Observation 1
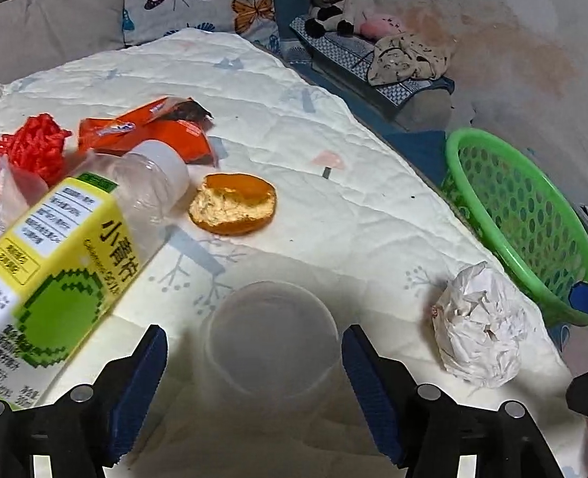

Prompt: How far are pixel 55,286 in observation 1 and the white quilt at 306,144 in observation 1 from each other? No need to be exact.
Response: ~21 centimetres

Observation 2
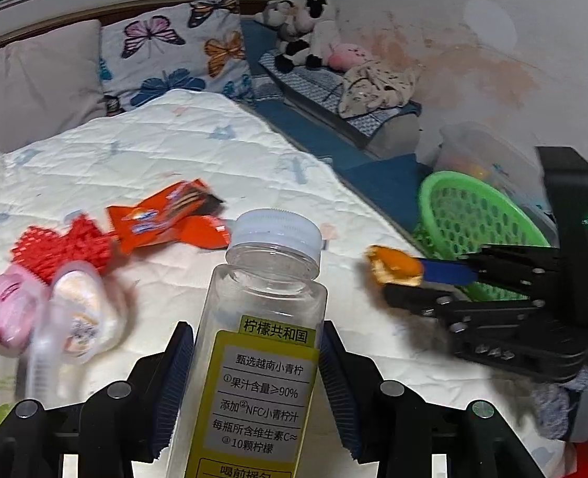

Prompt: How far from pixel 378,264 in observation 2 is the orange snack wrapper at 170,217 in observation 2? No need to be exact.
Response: ~17 centimetres

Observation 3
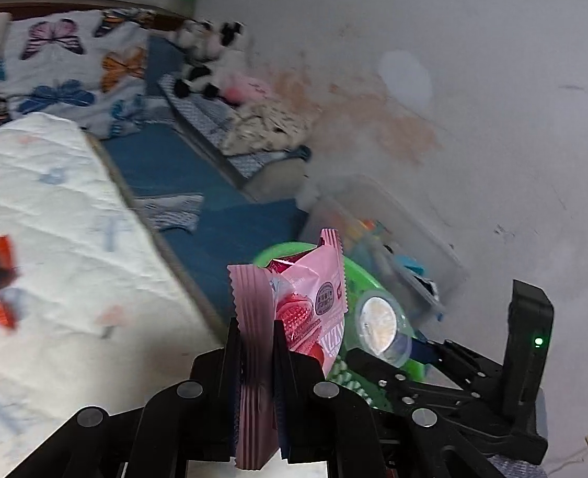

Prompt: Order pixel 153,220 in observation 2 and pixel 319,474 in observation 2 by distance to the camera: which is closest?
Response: pixel 319,474 in observation 2

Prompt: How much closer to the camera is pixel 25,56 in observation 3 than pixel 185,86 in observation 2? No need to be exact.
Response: 37 centimetres

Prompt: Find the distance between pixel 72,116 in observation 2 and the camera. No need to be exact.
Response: ~77 centimetres

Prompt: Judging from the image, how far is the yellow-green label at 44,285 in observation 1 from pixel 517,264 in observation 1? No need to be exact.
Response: ~29 centimetres

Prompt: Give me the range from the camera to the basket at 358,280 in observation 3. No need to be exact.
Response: ~47 centimetres

